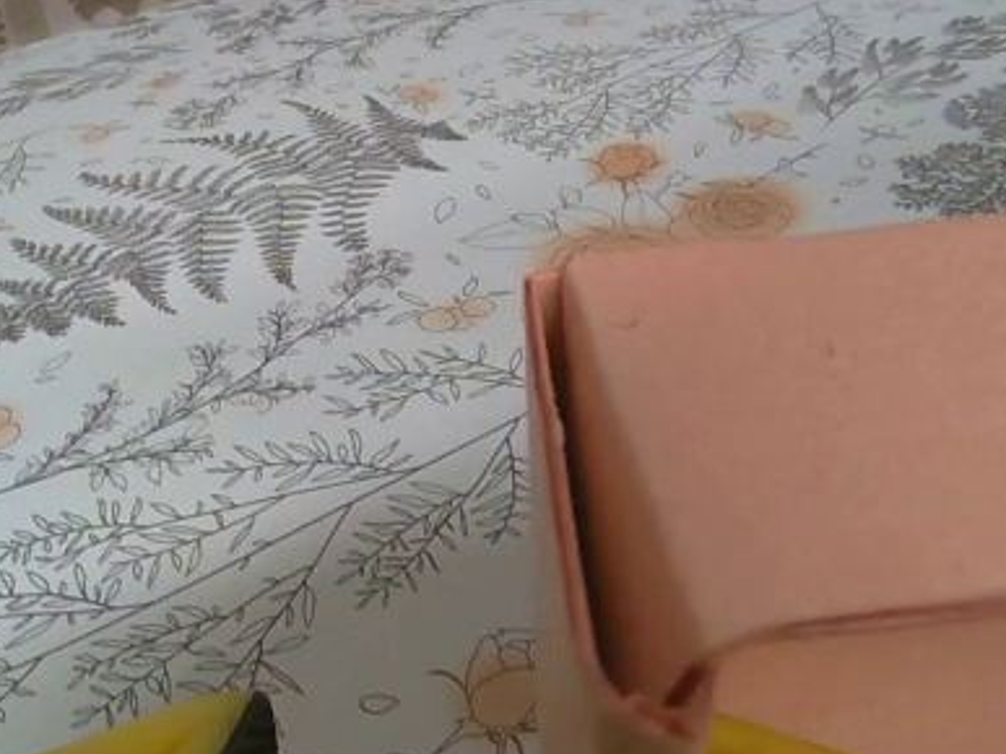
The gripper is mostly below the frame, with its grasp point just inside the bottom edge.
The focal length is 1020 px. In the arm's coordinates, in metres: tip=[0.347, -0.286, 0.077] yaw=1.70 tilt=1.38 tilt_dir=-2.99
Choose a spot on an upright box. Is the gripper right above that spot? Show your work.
Upright box: at (869, 422)
Going straight down, the gripper lands: below the image
Gap right in the image ≈ 0.031 m
Gap up in the image ≈ -0.007 m, ignoring height (the point only appears above the landing spot because of the viewpoint)
Image right, in the arm's axes = (cos(yaw), sin(yaw)) = (cos(1.70), sin(1.70)) = (-0.129, 0.992)
Image up, in the arm's axes = (-sin(yaw), cos(yaw)) = (-0.992, -0.129)
Move = gap right × image right + gap up × image up = 0.031 × (-0.129, 0.992) + (-0.007) × (-0.992, -0.129) = (0.003, 0.032) m
New position = tip + move = (0.347, -0.286) + (0.003, 0.032) = (0.350, -0.254) m
Length of the move = √(0.003² + 0.032²) = 0.032 m
Lined up (within 0.02 m)? 0.032 ≥ 0.02, so no
